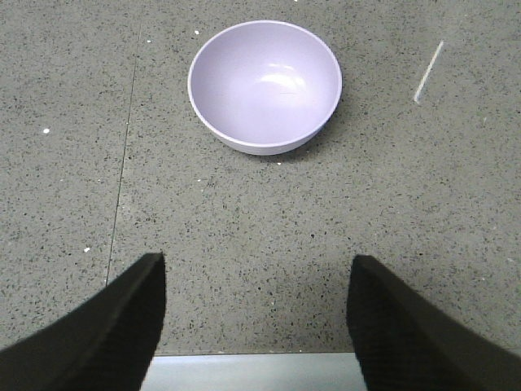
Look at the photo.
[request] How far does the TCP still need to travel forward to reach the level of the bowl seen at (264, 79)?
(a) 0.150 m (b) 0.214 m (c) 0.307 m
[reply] c
